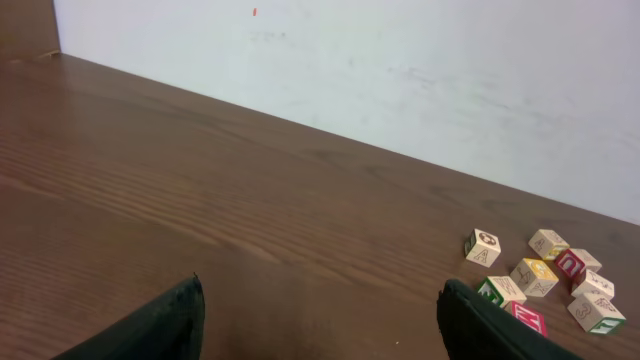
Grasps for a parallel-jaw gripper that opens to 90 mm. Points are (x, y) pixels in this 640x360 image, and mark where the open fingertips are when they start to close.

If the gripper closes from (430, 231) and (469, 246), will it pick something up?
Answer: No

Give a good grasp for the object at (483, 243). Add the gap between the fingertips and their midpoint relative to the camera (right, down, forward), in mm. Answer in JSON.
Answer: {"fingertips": [[457, 245], [498, 261]], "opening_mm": 53, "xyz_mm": [193, 91, 401]}

